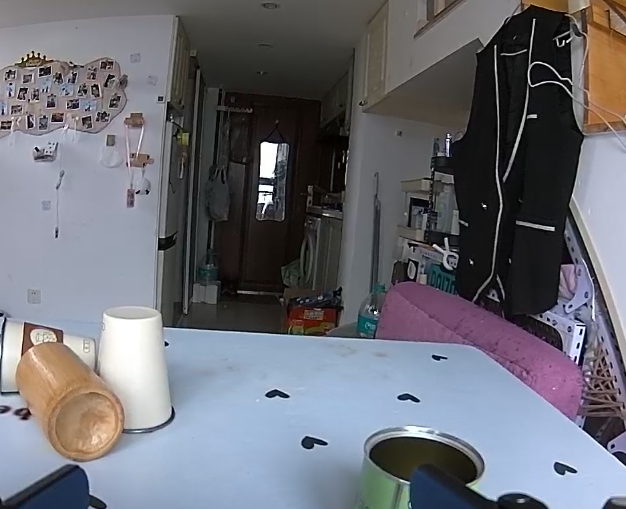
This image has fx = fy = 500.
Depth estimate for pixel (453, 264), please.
About 1.38 m

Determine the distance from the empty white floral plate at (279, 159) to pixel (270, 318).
I don't see any empty white floral plate in this image.

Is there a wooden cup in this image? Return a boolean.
True

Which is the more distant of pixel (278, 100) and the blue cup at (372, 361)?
I can't answer that: there isn't a blue cup in the photo.

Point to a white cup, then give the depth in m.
(134, 369), 0.40 m

